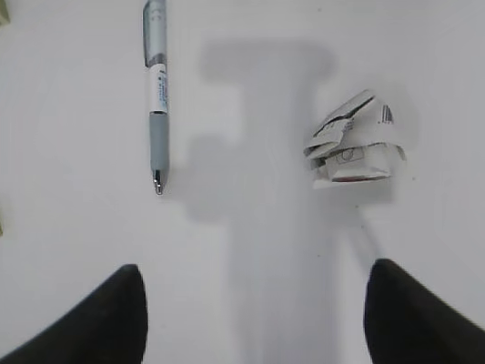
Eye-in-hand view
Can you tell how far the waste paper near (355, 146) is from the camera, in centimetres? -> Around 27.3 cm.
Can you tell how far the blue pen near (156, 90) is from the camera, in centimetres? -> Around 29.1 cm.
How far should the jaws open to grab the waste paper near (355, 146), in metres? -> I'd estimate 0.055 m.
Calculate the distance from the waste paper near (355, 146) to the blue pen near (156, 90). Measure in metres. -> Close to 0.133 m.
